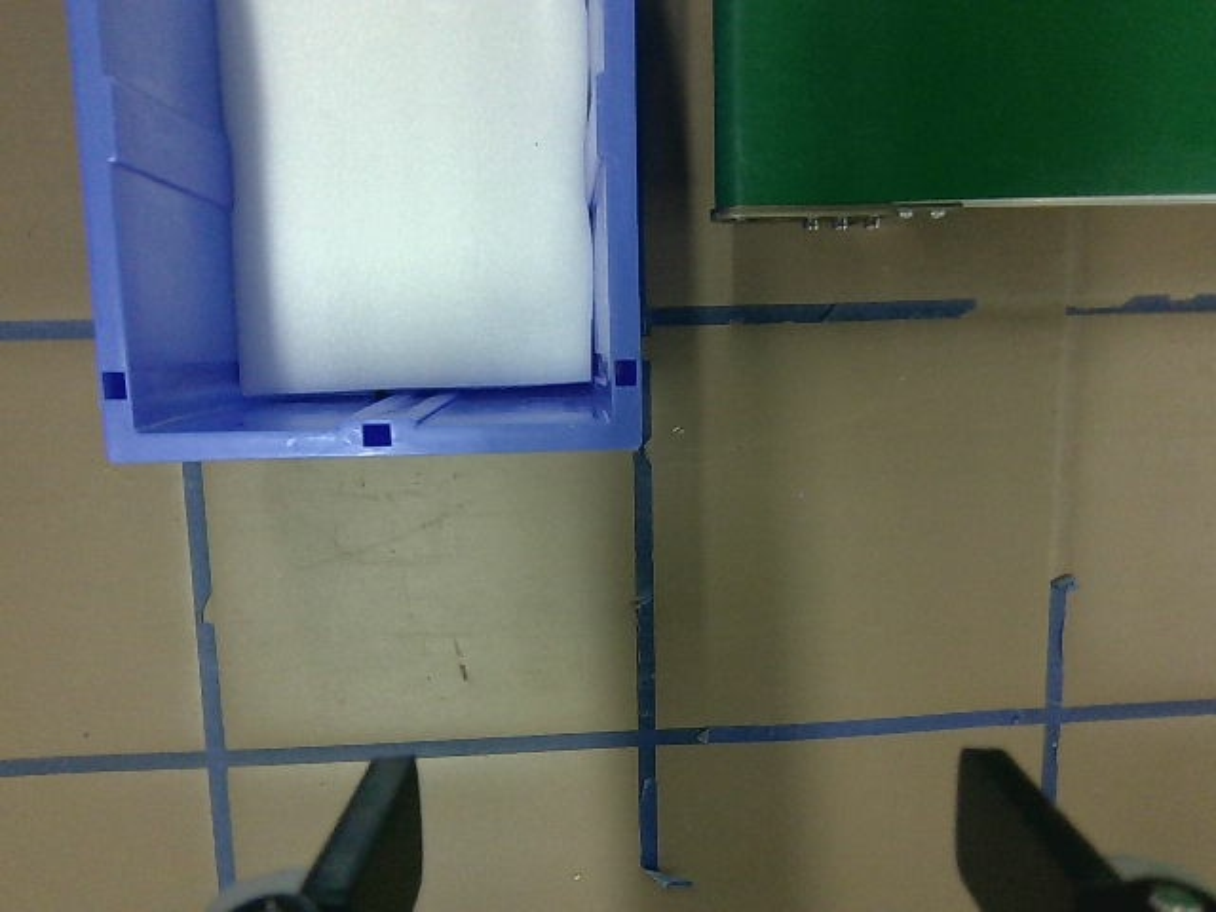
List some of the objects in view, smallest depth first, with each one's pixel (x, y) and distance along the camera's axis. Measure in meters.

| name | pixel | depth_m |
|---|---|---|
| blue plastic bin | [154, 143] | 0.347 |
| green box | [821, 105] | 0.392 |
| white foam sheet | [411, 209] | 0.425 |

